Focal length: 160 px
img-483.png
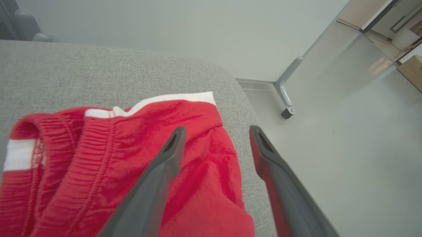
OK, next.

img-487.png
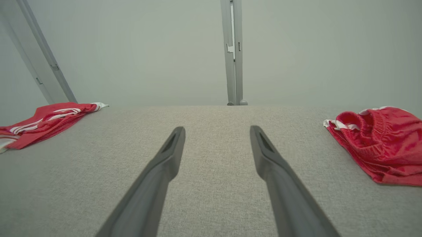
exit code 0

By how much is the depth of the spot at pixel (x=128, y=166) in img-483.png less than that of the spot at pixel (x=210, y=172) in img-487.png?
12.8 cm

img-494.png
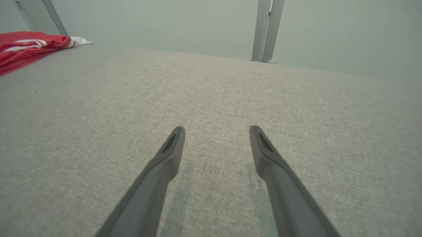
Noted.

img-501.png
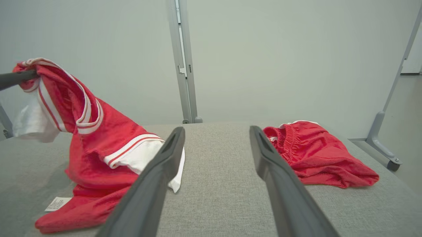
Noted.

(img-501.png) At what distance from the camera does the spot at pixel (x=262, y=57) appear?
71.8 cm

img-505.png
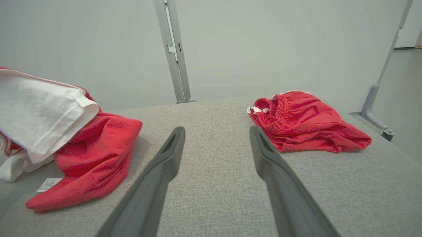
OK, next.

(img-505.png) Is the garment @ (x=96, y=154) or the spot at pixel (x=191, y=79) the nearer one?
the garment @ (x=96, y=154)

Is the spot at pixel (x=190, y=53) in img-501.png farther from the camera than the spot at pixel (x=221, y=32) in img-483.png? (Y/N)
Y

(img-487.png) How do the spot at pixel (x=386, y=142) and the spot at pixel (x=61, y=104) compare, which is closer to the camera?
the spot at pixel (x=386, y=142)

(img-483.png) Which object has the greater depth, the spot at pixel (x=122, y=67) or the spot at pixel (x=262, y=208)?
the spot at pixel (x=122, y=67)

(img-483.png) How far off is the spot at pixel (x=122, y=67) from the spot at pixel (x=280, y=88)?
83.2 cm

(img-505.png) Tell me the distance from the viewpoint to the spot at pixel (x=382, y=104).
83.6 cm

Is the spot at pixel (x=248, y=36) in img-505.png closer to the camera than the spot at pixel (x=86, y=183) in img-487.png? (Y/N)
N

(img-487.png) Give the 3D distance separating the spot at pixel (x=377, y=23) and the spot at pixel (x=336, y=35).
13.3 cm

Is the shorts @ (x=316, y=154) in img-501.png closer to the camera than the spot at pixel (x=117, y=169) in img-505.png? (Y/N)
N

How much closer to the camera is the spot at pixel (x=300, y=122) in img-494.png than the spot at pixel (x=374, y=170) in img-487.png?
5.3 cm

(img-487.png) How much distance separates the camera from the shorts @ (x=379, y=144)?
20.8 cm

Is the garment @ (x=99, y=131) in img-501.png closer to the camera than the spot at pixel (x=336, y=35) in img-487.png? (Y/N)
Y

